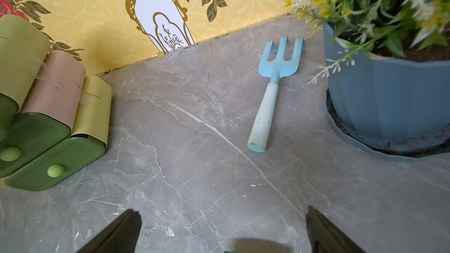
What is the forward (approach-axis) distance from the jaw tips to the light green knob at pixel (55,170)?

8.1 inches

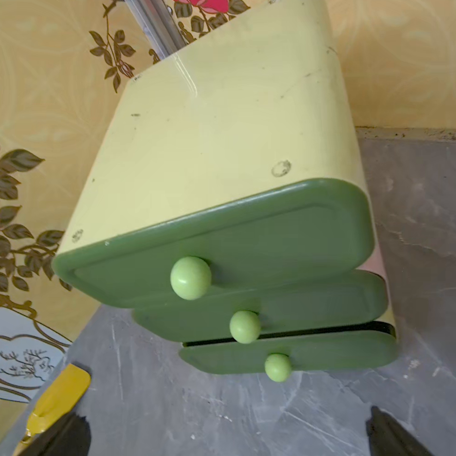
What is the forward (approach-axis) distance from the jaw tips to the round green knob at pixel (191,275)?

3.5 inches

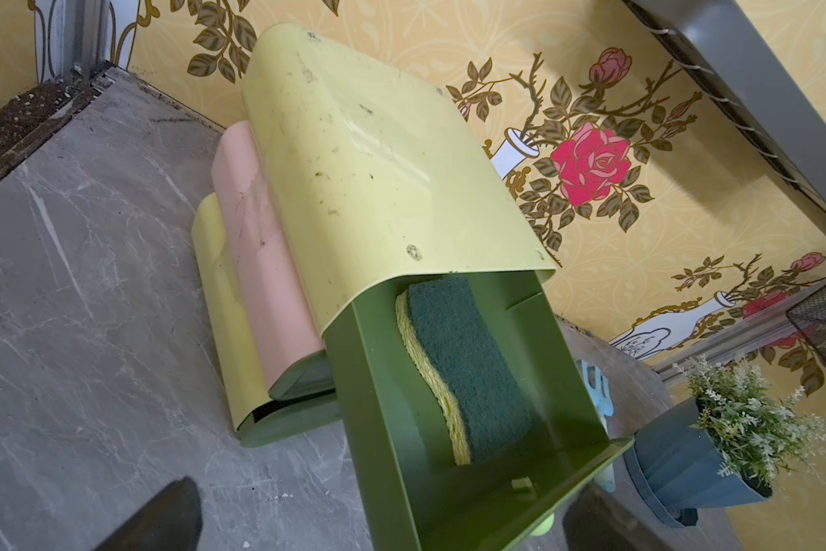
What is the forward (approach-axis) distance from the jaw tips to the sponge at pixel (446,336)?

6.1 inches

